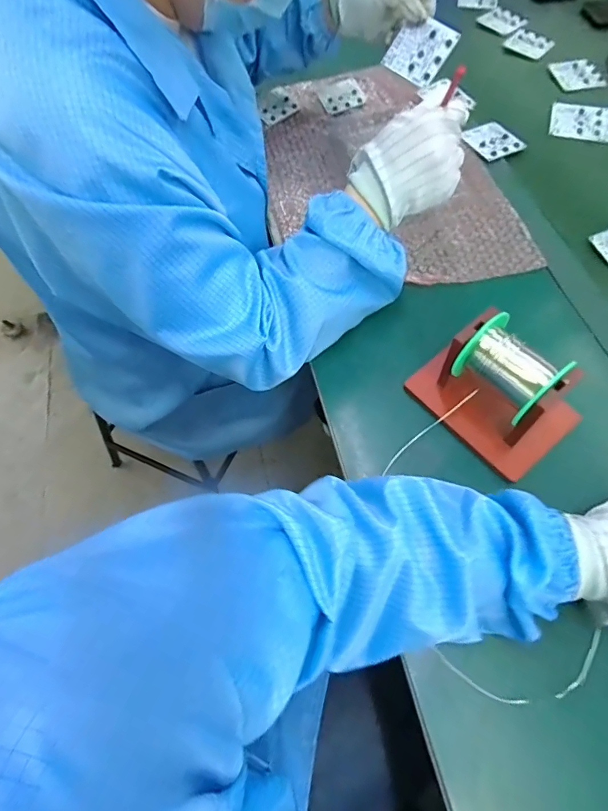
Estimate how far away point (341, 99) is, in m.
0.70
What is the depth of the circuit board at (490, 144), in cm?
62.5
